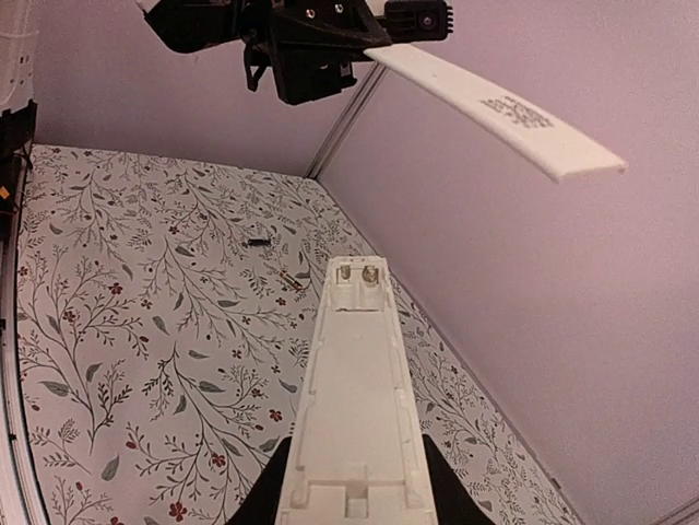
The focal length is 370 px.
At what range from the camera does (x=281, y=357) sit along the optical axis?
48.3cm

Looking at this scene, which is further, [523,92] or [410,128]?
[410,128]

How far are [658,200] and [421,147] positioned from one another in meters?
0.51

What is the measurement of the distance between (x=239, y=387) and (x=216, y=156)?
0.59 metres

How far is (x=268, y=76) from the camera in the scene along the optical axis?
0.74 metres

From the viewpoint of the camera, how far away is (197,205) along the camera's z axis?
62.8 centimetres

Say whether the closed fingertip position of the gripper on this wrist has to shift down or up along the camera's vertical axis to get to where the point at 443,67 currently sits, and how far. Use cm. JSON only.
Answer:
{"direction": "up", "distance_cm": 13.6}

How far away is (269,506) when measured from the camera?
2.38 inches

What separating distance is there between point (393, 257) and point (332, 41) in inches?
27.26

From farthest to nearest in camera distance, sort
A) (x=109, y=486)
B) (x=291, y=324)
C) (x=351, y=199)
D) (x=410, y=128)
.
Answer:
1. (x=351, y=199)
2. (x=410, y=128)
3. (x=291, y=324)
4. (x=109, y=486)

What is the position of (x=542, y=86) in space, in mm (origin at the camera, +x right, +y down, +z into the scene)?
(375, -340, 613)

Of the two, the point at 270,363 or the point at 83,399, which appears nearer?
the point at 83,399

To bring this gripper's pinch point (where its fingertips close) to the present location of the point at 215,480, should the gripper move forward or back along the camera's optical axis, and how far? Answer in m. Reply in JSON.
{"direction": "forward", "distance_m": 0.217}

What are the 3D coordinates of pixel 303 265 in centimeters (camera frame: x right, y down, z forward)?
(-8.6, 0.9, 66.7)

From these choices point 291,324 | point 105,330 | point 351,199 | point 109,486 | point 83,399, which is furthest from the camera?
point 351,199

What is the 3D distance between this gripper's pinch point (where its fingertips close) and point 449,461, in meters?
0.49

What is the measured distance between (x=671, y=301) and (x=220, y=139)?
3.146 feet

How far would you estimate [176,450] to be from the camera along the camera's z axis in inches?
12.28

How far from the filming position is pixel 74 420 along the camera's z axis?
26.7 cm

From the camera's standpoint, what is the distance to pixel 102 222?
0.47 metres

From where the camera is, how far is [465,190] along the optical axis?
2.411 feet

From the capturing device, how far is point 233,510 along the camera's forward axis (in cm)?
29.6

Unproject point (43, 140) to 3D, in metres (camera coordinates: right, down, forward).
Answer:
(-0.590, -0.229, 0.519)

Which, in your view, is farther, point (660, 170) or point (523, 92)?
point (523, 92)

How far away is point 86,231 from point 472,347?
2.361 ft

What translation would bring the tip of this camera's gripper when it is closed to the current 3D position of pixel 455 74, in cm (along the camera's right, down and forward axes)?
(4.1, -12.7, 4.0)

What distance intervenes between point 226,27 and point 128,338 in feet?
1.12
